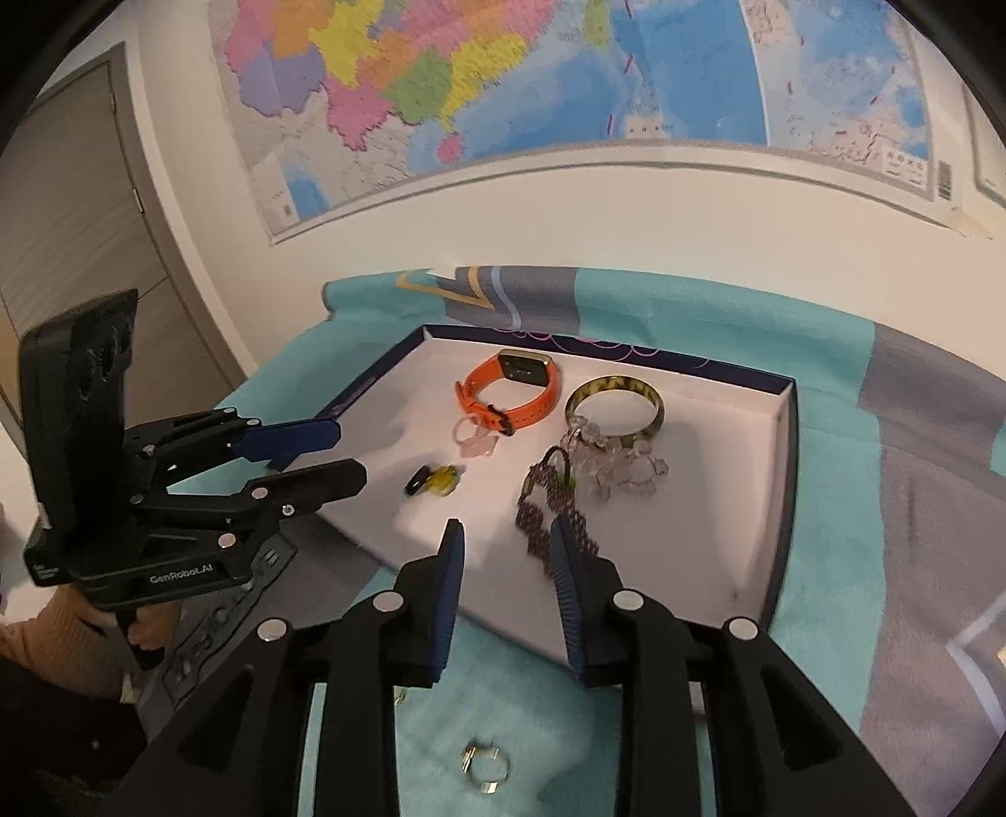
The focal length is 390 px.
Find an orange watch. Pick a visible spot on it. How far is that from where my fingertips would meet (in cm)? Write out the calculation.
Where the fingertips would meet: pixel (508, 540), depth: about 12.9 cm
Orange watch: pixel (515, 364), depth: about 26.9 cm
Forward = object depth - fingertip depth = 26.9 - 12.9 = 14.0 cm
Right of the fingertips: about 0.6 cm
Down from the fingertips: about -8.6 cm
Total distance = sqrt(forward^2 + right^2 + down^2) = sqrt(14.0^2 + 0.6^2 + (-8.6)^2) = 16.4 cm
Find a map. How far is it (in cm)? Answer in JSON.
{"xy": [400, 123], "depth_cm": 29.1}
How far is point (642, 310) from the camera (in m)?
0.286
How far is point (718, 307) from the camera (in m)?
0.247
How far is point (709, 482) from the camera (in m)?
0.182
